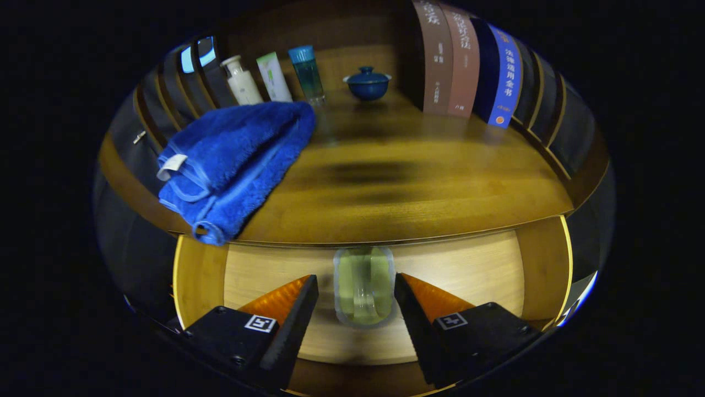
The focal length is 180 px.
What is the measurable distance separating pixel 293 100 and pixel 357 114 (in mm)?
157

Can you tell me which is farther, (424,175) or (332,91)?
(332,91)

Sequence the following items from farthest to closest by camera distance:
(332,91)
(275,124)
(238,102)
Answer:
(332,91) → (238,102) → (275,124)

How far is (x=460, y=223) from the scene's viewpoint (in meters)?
0.117

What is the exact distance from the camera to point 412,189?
0.140 metres

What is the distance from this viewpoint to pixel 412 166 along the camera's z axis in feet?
0.504

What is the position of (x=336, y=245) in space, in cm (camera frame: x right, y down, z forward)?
(-1.4, 3.1, 12.3)

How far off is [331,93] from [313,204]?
11.25 inches

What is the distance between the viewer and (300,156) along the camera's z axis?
180mm

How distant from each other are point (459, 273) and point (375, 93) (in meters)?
0.277

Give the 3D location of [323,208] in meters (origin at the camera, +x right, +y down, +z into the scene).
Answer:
(-0.026, 0.003, 0.139)

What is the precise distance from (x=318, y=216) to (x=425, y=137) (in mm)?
148

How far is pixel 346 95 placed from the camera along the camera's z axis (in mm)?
265

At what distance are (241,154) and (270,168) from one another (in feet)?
0.113

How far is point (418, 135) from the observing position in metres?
0.180

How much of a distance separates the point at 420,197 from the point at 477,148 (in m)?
0.112

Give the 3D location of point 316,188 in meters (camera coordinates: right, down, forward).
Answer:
(-0.035, -0.017, 0.152)

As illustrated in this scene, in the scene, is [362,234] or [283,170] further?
[283,170]

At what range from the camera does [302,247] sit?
0.424 feet

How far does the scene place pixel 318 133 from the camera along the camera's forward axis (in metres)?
0.202

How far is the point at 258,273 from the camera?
12.4cm

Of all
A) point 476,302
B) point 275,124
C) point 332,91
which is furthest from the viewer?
point 332,91
